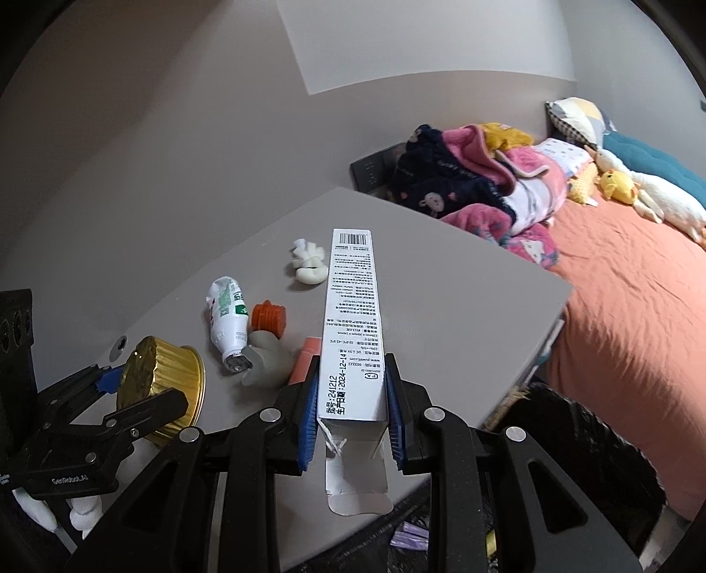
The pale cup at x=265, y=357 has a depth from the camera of two hundred twenty-one millimetres.
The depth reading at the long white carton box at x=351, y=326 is one hundred twenty-five millimetres.
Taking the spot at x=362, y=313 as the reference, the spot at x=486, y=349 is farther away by ninety-five millimetres.
